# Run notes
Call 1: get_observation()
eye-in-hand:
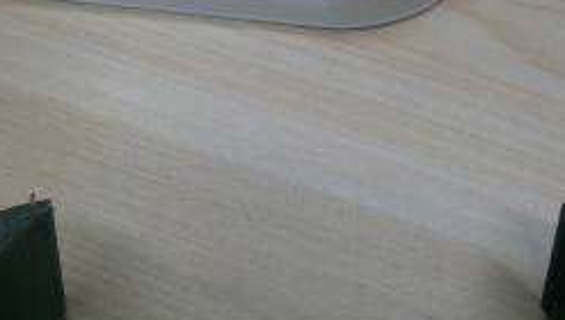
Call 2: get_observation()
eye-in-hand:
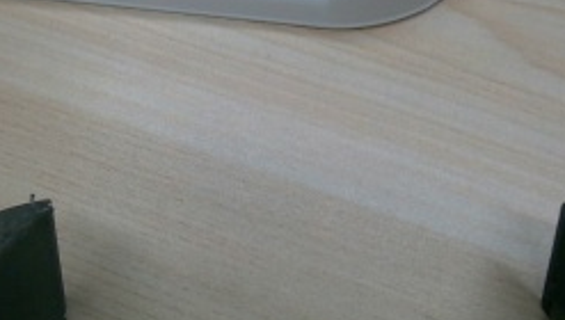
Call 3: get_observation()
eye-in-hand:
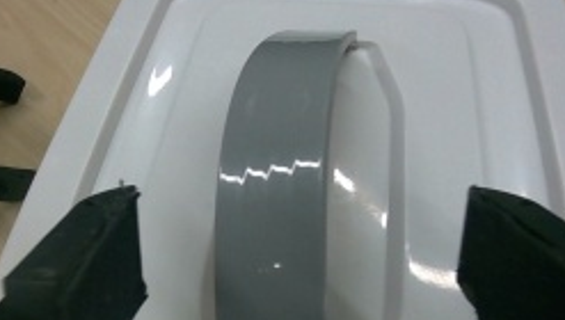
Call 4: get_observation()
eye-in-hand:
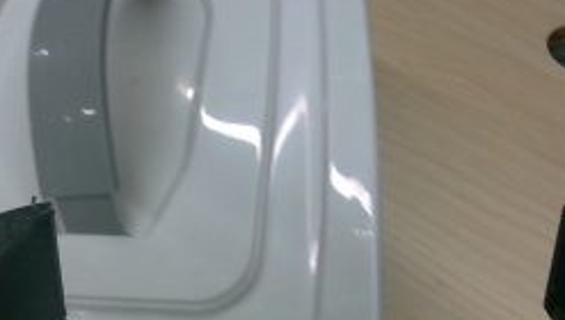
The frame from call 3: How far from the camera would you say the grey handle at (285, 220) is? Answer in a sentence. The estimated depth of the grey handle at (285, 220) from the camera is 10.8 centimetres.
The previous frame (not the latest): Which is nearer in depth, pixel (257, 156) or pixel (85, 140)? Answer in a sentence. Of pixel (257, 156) and pixel (85, 140), the lower depth value goes to pixel (257, 156).
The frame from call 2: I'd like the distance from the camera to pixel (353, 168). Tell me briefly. Along the camera's viewing axis, pixel (353, 168) is 11.3 centimetres out.
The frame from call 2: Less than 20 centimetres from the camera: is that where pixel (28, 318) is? yes
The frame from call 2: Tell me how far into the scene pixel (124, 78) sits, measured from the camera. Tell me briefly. Pixel (124, 78) is at a depth of 12.3 centimetres.
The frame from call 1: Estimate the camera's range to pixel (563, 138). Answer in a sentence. As far as I can tell, pixel (563, 138) is 11.9 centimetres from the camera.
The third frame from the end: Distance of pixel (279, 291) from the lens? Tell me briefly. Pixel (279, 291) has a depth from the camera of 9.8 centimetres.
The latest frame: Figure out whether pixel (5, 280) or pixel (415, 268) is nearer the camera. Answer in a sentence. When pixel (415, 268) and pixel (5, 280) are compared by distance to the camera, the closer is pixel (5, 280).
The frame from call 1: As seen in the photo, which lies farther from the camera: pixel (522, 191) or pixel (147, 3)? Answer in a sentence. Measured from the camera, the farther of pixel (522, 191) and pixel (147, 3) is pixel (147, 3).
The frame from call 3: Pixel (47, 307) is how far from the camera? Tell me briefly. Along the camera's viewing axis, pixel (47, 307) is 6.1 centimetres out.
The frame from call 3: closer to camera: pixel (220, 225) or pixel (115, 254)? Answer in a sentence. For pixel (220, 225) versus pixel (115, 254), closer to the camera is pixel (115, 254).
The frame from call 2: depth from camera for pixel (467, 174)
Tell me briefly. The z-distance from the camera to pixel (467, 174) is 11.3 centimetres.
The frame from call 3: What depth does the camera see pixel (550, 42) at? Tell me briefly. The distance between the lens and pixel (550, 42) is 17.7 centimetres.
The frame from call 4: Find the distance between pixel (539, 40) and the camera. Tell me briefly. In camera coordinates, pixel (539, 40) has a depth of 37.2 centimetres.
